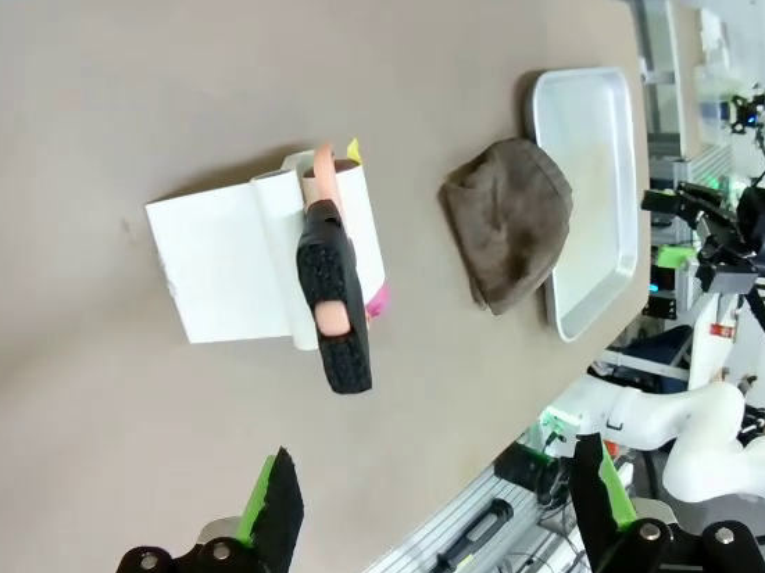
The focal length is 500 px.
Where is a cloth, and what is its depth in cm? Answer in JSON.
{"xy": [508, 219], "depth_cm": 52.7}
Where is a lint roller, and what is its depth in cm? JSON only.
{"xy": [329, 290], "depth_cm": 22.3}
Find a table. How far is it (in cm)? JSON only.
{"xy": [85, 93], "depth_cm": 25.8}
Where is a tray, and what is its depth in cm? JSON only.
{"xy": [593, 164], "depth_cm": 68.9}
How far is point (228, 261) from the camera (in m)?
0.30
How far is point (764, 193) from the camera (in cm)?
40.5
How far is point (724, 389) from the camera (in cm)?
81.7
